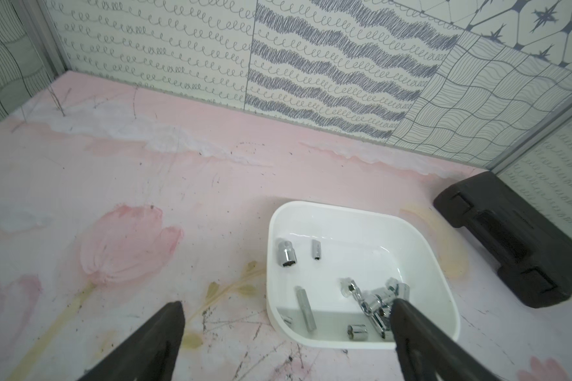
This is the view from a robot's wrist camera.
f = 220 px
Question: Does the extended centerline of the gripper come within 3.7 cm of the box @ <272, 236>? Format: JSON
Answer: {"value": false}

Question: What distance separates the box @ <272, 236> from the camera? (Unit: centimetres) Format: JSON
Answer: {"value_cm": 26.9}

